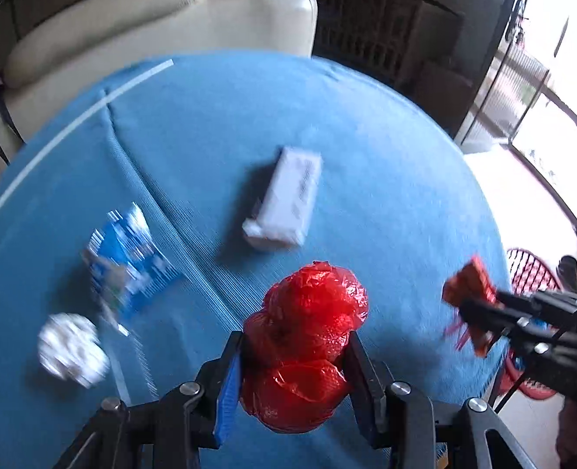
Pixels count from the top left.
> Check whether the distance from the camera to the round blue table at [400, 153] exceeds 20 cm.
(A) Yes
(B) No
(A) Yes
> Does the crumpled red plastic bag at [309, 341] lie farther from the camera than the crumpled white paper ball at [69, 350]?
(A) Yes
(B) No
(B) No
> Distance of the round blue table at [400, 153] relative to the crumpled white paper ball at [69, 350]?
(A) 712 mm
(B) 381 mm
(B) 381 mm
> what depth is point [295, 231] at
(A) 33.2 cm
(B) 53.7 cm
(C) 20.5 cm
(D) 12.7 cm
(C) 20.5 cm
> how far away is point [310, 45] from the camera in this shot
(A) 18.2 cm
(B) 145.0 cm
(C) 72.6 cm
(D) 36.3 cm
(C) 72.6 cm
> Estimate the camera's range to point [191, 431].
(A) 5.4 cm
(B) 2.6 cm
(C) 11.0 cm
(A) 5.4 cm
